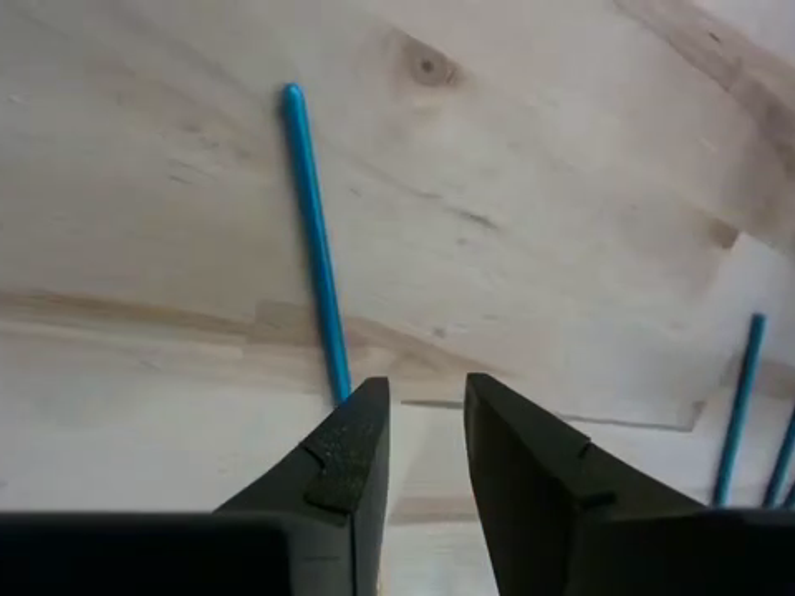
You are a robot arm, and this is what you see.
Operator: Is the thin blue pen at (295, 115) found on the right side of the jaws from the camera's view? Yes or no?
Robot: No
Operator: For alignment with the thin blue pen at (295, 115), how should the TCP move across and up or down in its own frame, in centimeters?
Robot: To line the gripper up with the thin blue pen at (295, 115) in its own frame, it should move 2.7 centimeters to the left and 5.4 centimeters up.
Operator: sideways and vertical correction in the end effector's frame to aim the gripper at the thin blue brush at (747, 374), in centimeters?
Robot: It's 16.2 centimeters to the right and 6.1 centimeters down.
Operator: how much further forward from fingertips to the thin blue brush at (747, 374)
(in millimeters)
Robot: 127 millimeters forward.
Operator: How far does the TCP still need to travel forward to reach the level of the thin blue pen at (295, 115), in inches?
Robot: About 0.8 inches.
